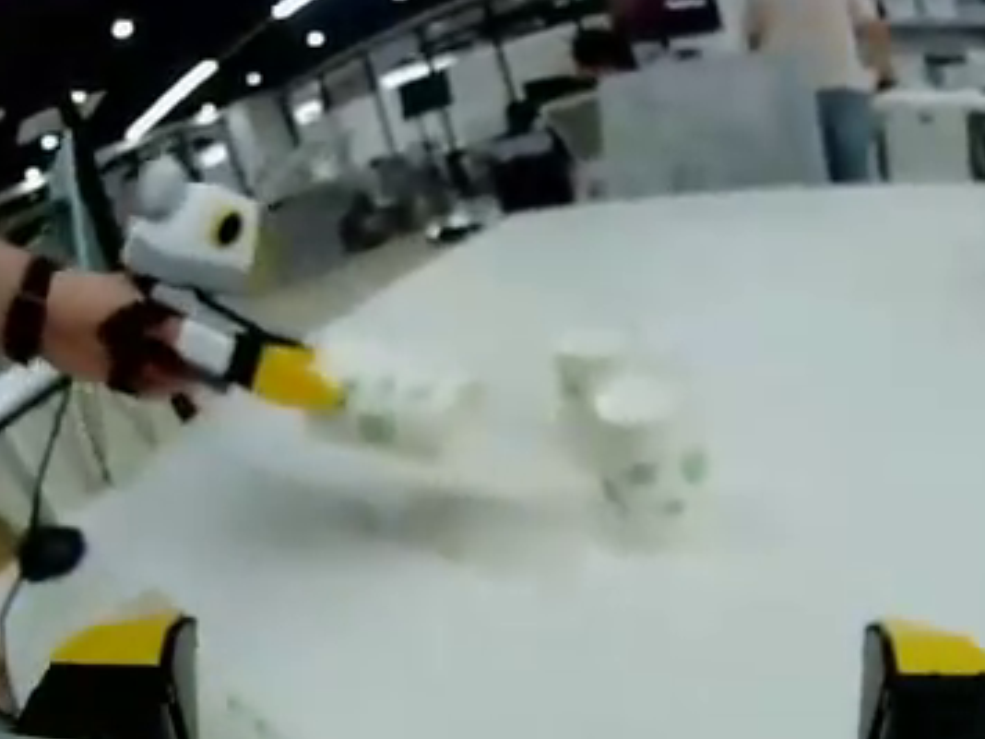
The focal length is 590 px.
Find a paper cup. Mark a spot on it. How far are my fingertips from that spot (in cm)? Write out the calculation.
Where the fingertips would meet: pixel (570, 610), depth ≈ 12.8 cm
Paper cup: pixel (648, 458), depth ≈ 27.8 cm
Ahead = object depth - fingertip depth = 27.8 - 12.8 = 15.0 cm
Right of the fingertips ≈ 5.0 cm
Down from the fingertips ≈ -1.3 cm
Total distance = √(ahead² + right² + down²) = √(15.0² + 5.0² + (-1.3)²) = 15.9 cm
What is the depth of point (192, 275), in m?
0.312
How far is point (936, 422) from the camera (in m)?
0.318
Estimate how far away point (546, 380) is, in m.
0.519
